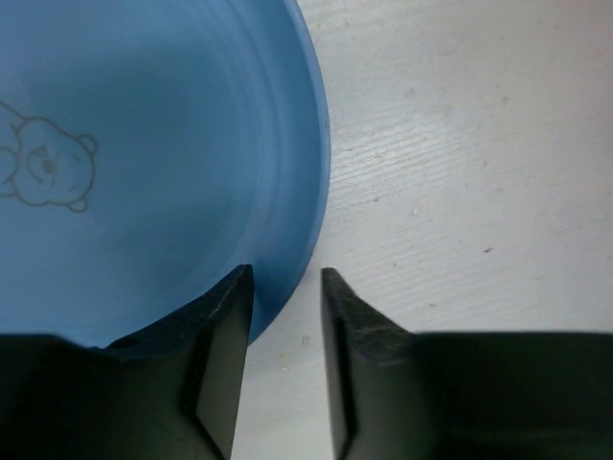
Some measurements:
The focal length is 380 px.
**Question:** quick q: the blue plate at (145,154) under 6cm from the cam?
A. Yes
B. No
**Answer:** B

**Question:** Need the farther of the point at (246,53) and the point at (514,302) from the camera.
A. the point at (246,53)
B. the point at (514,302)
**Answer:** B

**Question:** How far is the point at (192,397) from where the picture was taken?
A. 14cm
B. 8cm
**Answer:** B

**Question:** Looking at this photo, what's the depth of the point at (507,103)?
A. 15cm
B. 9cm
**Answer:** A

